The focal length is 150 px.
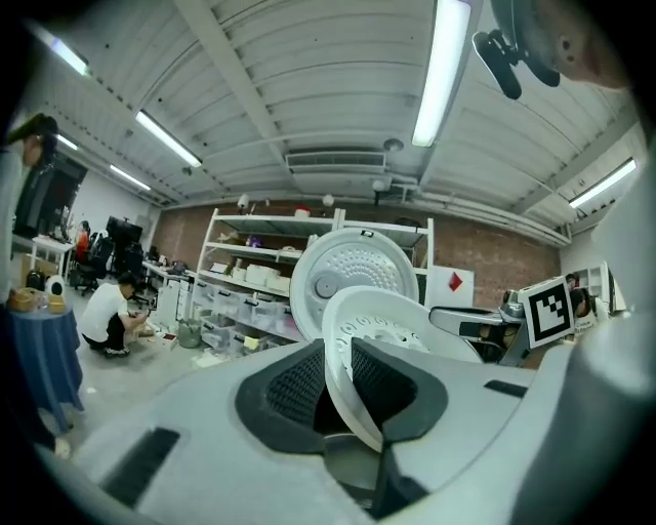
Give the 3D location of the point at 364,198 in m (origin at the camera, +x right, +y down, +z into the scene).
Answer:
(0.446, -0.943, 2.174)

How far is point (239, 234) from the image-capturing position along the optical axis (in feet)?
8.219

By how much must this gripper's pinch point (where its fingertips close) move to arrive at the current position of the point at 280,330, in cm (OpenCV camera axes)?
(-54.9, 63.7, 132.7)

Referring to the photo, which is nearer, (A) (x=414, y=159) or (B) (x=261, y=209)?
(A) (x=414, y=159)

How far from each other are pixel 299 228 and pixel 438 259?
1.959 m

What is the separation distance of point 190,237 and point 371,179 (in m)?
3.992

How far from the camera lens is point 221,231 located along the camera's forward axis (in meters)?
2.351

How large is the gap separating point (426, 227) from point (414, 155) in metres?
1.032

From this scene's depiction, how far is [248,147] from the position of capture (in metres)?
1.786

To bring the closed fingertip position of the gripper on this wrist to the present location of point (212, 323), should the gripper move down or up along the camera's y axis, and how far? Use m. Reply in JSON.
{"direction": "down", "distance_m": 0.691}

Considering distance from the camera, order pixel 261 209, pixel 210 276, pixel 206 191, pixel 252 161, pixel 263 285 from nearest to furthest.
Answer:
1. pixel 263 285
2. pixel 210 276
3. pixel 252 161
4. pixel 261 209
5. pixel 206 191

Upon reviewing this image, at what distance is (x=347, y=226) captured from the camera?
1.622 m

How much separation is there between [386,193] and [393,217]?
1.245 ft

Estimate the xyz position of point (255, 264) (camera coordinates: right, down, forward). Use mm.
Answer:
(-1238, 31, 2293)

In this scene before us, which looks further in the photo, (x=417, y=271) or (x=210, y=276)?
(x=210, y=276)

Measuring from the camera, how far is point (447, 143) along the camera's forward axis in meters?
1.133

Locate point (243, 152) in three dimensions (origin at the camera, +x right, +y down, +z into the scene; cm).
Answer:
(-139.7, -169.5, 189.0)

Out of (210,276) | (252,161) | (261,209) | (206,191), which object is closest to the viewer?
(210,276)

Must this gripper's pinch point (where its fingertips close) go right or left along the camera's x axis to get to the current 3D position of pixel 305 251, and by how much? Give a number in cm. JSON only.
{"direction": "left", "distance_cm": 6.1}

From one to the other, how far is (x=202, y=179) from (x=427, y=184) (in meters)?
4.364

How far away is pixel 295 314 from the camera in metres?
0.261

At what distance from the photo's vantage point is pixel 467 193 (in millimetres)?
1891

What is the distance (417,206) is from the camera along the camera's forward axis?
6.736 ft

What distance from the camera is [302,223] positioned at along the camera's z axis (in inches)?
68.19

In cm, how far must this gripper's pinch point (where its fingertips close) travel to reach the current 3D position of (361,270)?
21.1

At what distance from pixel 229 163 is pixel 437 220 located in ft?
11.765

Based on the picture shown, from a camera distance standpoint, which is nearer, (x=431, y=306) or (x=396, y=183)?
(x=431, y=306)
